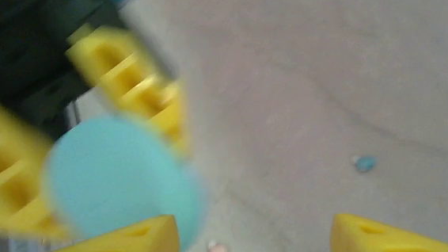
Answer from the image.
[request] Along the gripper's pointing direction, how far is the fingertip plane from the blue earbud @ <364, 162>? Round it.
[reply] 24 centimetres
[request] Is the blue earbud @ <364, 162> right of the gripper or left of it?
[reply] right
